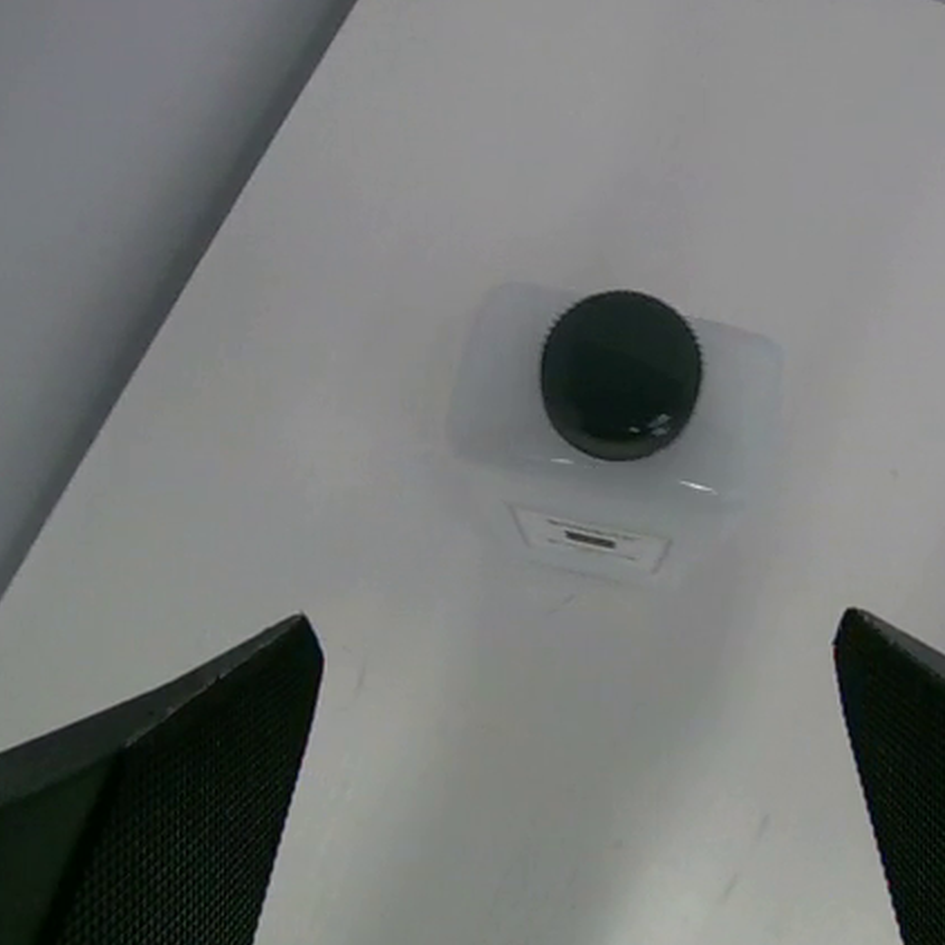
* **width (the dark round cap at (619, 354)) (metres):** 0.034
